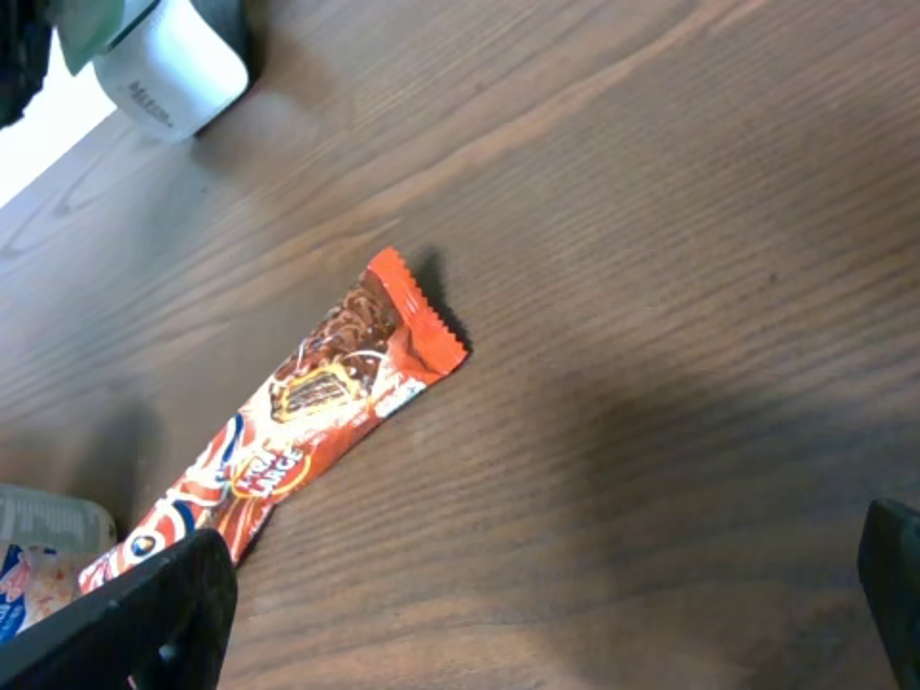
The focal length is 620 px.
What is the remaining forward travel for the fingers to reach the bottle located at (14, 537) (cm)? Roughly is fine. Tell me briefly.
11cm more.
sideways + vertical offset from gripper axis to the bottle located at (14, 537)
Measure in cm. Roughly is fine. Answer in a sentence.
Move 20cm left and 9cm down.
